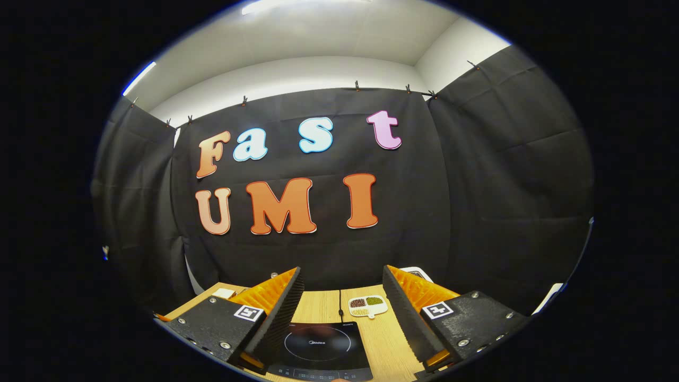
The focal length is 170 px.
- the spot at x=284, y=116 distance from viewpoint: 89.1 centimeters
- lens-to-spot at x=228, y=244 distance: 77.9 centimeters
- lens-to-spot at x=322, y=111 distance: 90.3 centimeters
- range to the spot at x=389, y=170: 85.9 centimeters
